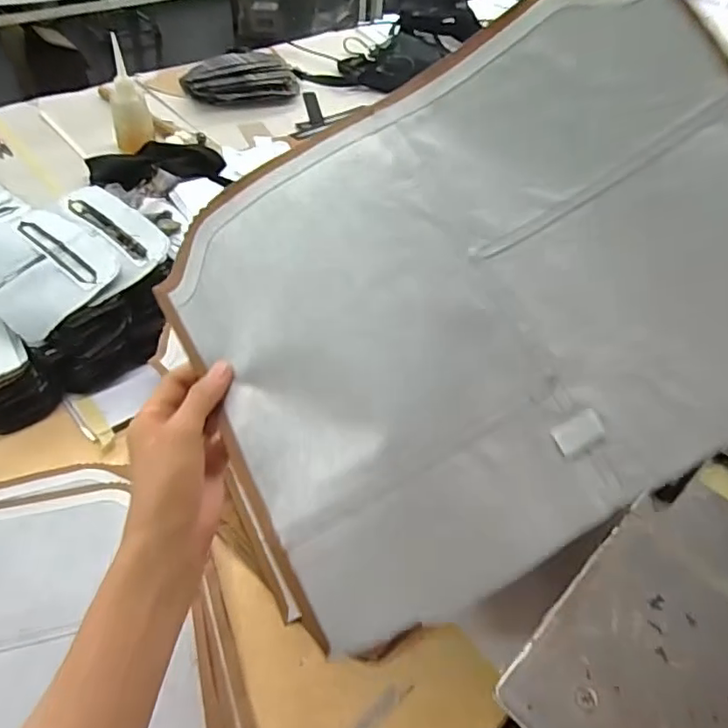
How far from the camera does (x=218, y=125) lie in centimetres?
112.4

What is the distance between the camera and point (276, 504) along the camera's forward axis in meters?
0.347

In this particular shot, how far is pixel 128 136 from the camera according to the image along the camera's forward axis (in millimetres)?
976

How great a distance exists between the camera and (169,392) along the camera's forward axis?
38.0 cm

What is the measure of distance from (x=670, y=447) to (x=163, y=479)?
1.039ft

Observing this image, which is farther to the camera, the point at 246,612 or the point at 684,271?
the point at 246,612

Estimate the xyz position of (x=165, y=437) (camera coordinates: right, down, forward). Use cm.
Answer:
(-12.0, 4.4, 33.9)

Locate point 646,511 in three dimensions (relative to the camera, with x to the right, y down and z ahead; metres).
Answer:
(0.218, 0.114, 0.433)

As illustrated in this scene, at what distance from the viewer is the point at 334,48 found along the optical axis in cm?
137.9

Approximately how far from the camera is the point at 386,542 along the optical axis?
1.133 feet

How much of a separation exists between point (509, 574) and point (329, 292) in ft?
0.687

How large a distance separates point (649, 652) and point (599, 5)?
42.0cm

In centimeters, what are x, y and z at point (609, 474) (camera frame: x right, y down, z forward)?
(15.8, 7.1, 36.1)

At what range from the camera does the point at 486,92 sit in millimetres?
394

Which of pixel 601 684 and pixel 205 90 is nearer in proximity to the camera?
pixel 601 684

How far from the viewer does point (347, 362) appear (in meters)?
0.357

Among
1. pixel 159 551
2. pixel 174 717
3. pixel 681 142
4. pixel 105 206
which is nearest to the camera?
pixel 159 551

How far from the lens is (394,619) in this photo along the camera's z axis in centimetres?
33.8

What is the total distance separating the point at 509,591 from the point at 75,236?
609 millimetres

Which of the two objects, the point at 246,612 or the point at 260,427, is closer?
the point at 260,427

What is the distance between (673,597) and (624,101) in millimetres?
339

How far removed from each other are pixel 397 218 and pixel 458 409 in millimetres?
134

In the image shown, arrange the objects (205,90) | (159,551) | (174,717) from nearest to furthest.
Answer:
(159,551), (174,717), (205,90)
